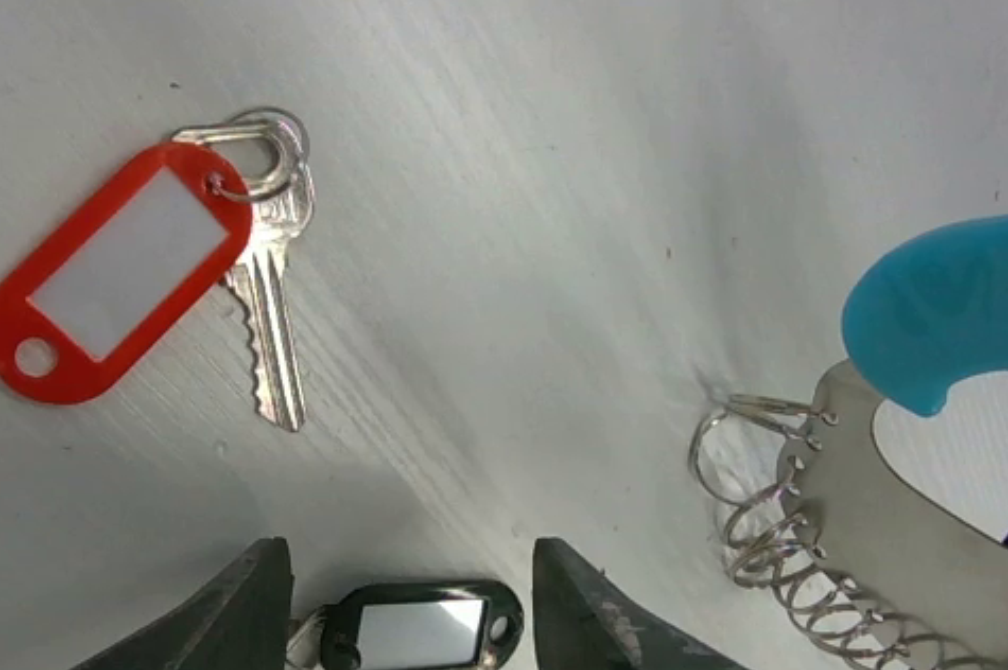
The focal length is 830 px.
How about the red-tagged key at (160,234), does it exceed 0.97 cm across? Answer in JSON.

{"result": true}

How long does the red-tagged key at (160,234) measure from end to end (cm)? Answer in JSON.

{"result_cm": 4.9}

